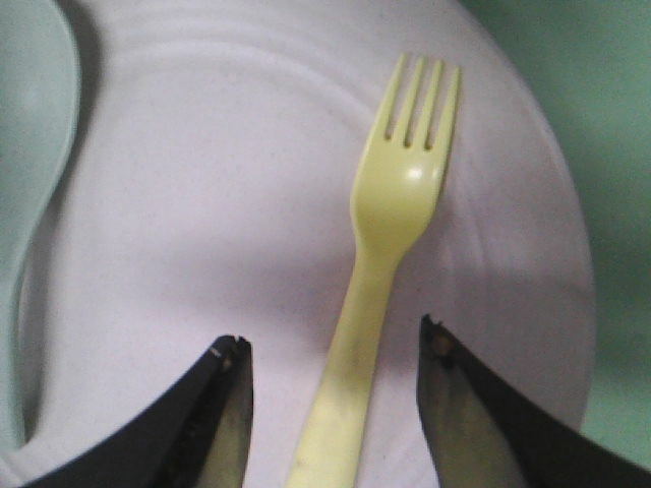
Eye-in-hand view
The camera is separated from the spot at (413, 34) by 148 millimetres.
Between the spot at (495, 431) and the spot at (519, 219), the one that lies farther from the camera is the spot at (519, 219).
Between the spot at (304, 129) and the spot at (157, 455), the one more in the foreground is the spot at (157, 455).
By my estimate, the spot at (543, 387) is 147 millimetres from the camera.
The spot at (318, 247) has a depth from the camera of 164 millimetres.
The spot at (543, 387) and the spot at (304, 129) are 105 millimetres apart.
